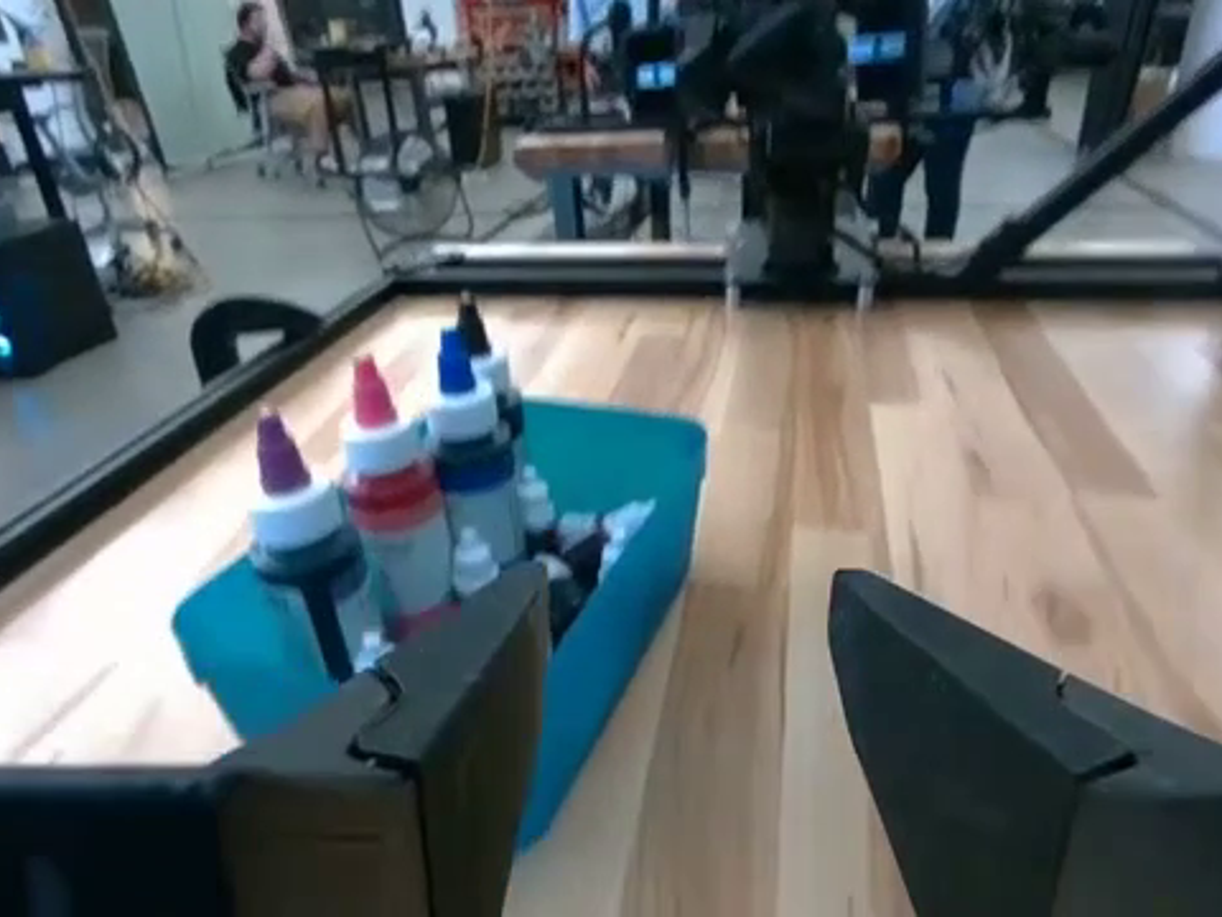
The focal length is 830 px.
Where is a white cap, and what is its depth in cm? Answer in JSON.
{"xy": [299, 518], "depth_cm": 24.8}
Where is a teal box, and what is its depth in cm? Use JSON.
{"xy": [614, 457], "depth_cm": 36.6}
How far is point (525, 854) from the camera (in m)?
0.25
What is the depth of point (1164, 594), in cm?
33.6
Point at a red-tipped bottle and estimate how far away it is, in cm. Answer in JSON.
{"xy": [395, 495], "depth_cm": 29.2}
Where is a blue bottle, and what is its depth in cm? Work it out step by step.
Position in the image: (467, 431)
Edge pixels: (448, 329), (494, 559)
Size in pixels = sqrt((494 - 448)^2 + (559 - 329)^2) = 235 px
Real size ≈ 9.0 cm
Distance from the camera = focal length * real size / size in pixels = 830 * 9.0 / 235 = 31.8 cm
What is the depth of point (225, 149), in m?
4.43
